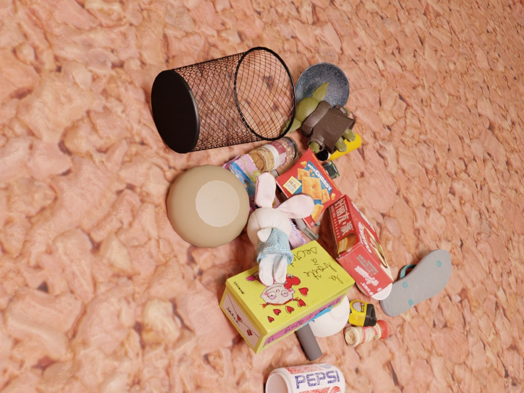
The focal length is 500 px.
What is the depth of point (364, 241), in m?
1.014
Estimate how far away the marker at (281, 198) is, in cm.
104.4
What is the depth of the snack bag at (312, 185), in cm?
107.1
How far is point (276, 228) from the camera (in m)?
0.841
